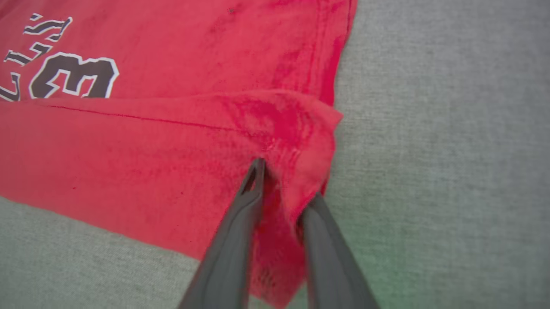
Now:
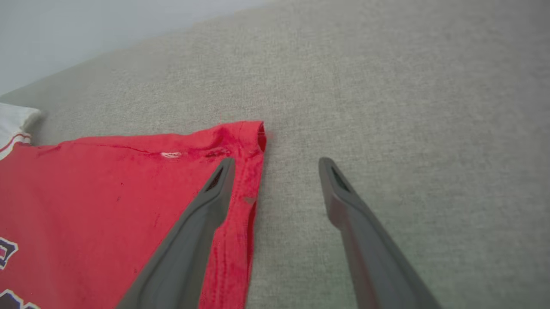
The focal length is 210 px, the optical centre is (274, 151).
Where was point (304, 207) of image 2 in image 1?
[405, 45]
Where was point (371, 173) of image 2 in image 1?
[481, 24]
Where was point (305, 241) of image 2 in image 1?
[405, 75]
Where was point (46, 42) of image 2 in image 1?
out of view
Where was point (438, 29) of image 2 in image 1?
out of view
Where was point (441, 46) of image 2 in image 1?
out of view
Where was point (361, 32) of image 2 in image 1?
out of view
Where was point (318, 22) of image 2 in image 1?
out of view
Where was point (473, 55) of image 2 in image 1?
out of view
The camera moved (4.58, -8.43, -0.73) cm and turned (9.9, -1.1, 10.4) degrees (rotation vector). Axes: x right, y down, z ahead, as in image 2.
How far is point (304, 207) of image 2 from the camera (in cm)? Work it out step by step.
Match in image 1: (405, 45)
Lens distortion: small
With the camera's turn undone = (405, 45) rotated by (-9.9, 1.1, -10.4) degrees = (384, 66)
Shift in y = 66 - 207 = -141 px
Pixels from centre = 66 - 151 = -85 px
Depth = (focal length * move down - pixels from centre * move ahead) / shift = (210 * (-8.43) - (-85) * (-0.73)) / (-141) = (-1770.3 - 62.05) / (-141) = -1832.35 / (-141) = 13.0 cm
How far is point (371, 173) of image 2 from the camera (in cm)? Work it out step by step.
Match in image 1: (481, 24)
Lens distortion: too large to triangulate
Depth by eye ≈ 12.7 cm
